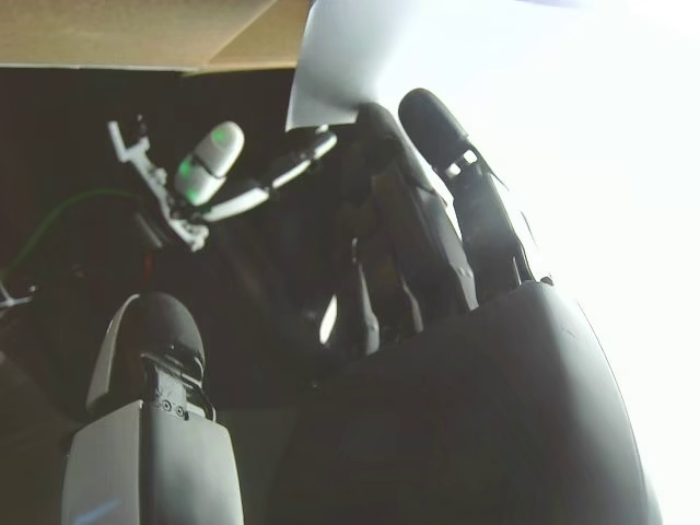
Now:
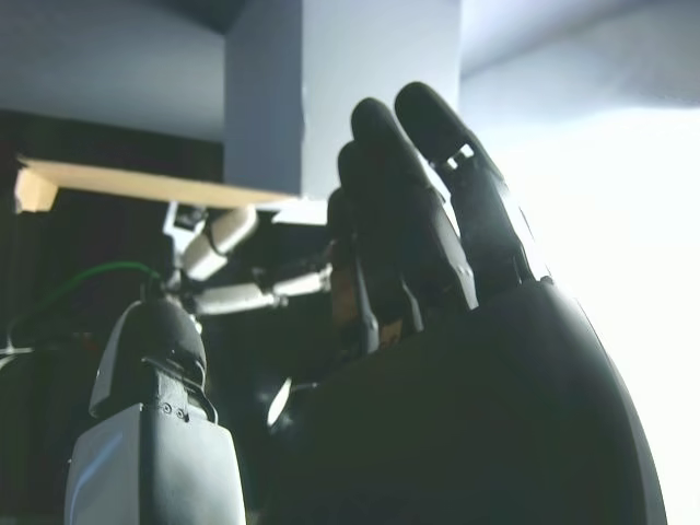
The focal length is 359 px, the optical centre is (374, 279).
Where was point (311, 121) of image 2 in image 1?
out of view
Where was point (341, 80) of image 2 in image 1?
out of view
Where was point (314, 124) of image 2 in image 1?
out of view
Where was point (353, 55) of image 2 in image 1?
out of view
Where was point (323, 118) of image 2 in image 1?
out of view
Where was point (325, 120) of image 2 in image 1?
out of view
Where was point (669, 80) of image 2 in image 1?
out of view
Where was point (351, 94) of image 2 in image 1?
out of view
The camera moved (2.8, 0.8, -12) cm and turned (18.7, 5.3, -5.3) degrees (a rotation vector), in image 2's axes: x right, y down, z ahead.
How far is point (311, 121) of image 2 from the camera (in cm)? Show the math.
Match in image 1: out of view, so can't triangulate
Depth by eye ≈ 23.0 cm
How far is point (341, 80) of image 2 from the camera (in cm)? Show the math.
Match in image 1: out of view, so can't triangulate
Depth by eye ≈ 24.0 cm
